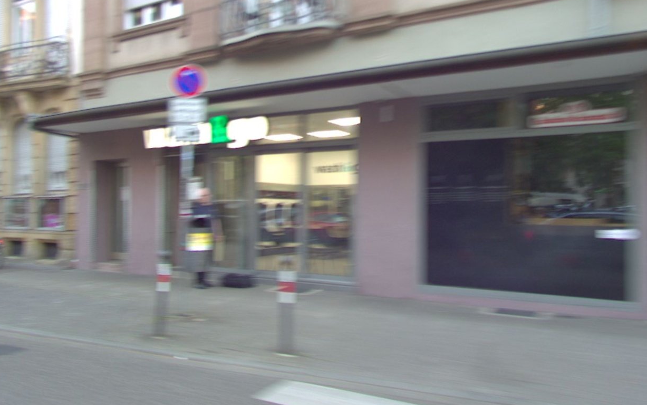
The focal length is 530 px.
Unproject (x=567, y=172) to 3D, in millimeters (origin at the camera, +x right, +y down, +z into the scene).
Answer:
(5995, -721, 12917)

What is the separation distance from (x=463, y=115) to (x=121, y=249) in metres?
8.05

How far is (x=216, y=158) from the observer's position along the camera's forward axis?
9.98 m

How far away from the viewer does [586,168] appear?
41.6 ft

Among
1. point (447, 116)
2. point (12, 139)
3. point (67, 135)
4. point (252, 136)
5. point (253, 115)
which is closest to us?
point (252, 136)

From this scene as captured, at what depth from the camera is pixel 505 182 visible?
7.16 metres

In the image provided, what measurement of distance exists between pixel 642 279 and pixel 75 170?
11.1 meters

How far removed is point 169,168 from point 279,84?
399 cm

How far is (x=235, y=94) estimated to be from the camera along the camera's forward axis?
26.8 ft

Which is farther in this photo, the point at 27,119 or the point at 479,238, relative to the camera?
the point at 27,119

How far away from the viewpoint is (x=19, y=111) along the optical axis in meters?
13.3

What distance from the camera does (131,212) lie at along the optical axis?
11.0 m

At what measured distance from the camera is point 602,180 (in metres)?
12.5

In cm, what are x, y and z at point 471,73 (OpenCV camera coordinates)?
(188, -159, 666)

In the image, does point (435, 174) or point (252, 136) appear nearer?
point (435, 174)

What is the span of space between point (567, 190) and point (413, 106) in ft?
22.9

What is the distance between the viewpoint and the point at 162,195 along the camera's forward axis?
1054 centimetres

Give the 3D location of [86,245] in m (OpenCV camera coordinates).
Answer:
(-5.26, 0.93, 11.68)

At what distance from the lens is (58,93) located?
12438 millimetres

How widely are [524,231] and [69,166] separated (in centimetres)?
1005

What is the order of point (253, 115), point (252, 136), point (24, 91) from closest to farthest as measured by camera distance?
point (252, 136) < point (253, 115) < point (24, 91)

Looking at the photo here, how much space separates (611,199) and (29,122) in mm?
14211

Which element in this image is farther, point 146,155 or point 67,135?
point 67,135
